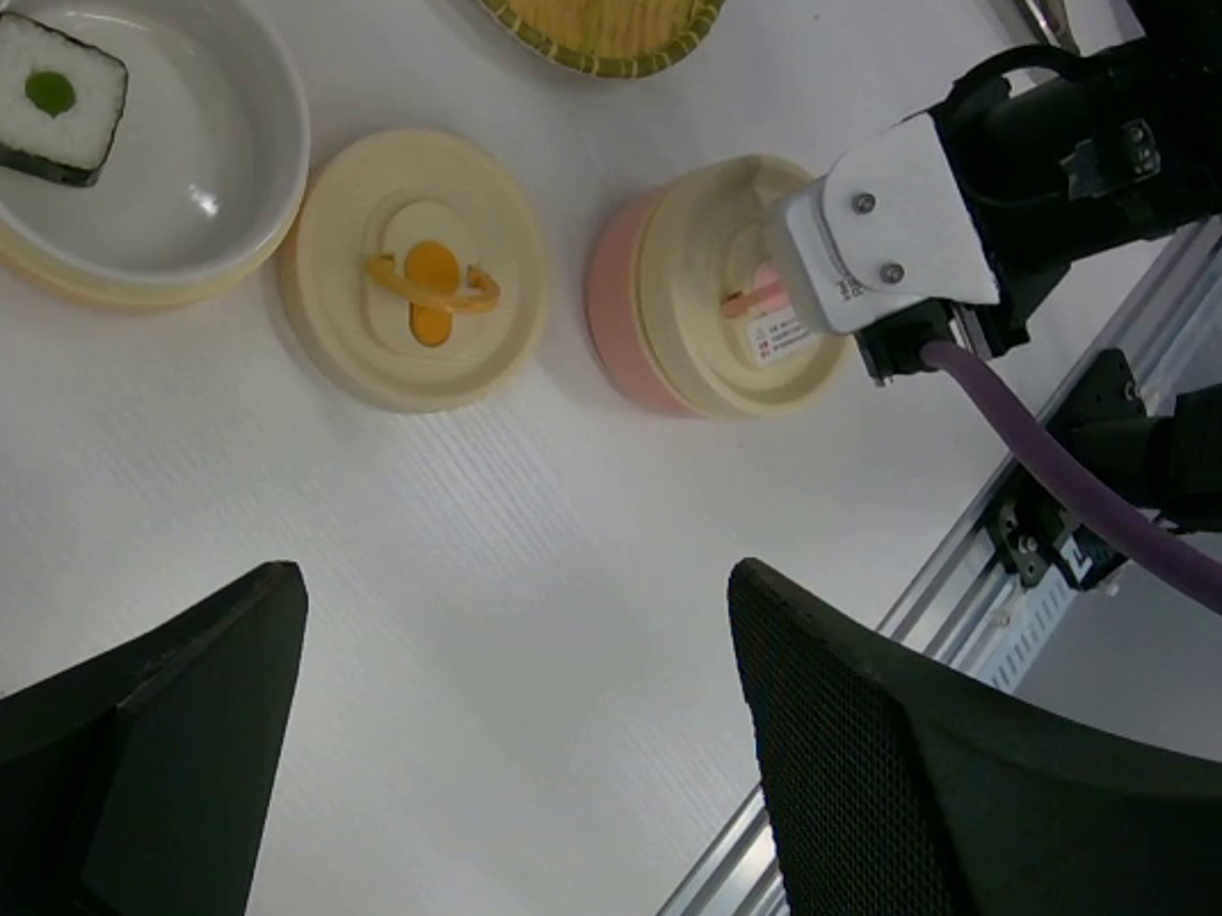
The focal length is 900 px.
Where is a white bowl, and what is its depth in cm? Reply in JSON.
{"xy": [195, 199], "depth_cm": 32.5}
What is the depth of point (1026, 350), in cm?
61.3
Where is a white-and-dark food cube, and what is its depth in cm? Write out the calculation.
Location: (42, 92)
Endpoints: (20, 169), (63, 34)
Apparent size = sqrt((63 - 20)^2 + (169 - 34)^2) = 142 px
Real size ≈ 4.5 cm
Distance = focal length * real size / apparent size = 900 * 4.5 / 142 = 28.5 cm
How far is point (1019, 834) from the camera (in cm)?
6.3
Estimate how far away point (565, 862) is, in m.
0.426
